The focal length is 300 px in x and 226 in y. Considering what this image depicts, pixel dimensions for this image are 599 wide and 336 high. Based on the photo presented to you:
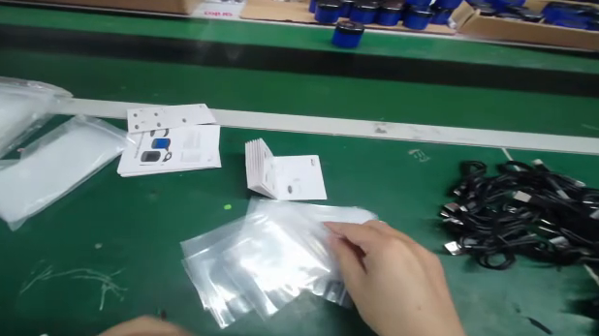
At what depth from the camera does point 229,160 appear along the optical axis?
353 mm

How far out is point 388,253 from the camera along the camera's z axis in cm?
22.3

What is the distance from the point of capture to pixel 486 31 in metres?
0.669

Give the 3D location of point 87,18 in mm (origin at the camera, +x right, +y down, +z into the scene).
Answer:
(-481, -444, 581)

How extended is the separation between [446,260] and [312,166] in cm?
17.2

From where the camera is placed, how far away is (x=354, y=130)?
1.359 feet

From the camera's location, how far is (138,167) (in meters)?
0.320

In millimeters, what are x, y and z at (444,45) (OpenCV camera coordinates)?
(333, -373, 674)

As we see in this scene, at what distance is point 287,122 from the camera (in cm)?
40.2

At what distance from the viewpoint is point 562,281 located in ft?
1.075

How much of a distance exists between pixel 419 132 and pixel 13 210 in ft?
1.555

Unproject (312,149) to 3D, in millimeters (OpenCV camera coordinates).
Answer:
(15, -32, 381)

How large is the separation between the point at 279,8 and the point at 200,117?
0.557m

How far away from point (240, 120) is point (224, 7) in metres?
0.544

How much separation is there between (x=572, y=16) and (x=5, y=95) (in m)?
1.190

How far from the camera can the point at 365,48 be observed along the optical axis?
24.42 inches

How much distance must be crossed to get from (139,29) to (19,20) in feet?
0.851

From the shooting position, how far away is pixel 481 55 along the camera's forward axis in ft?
2.178
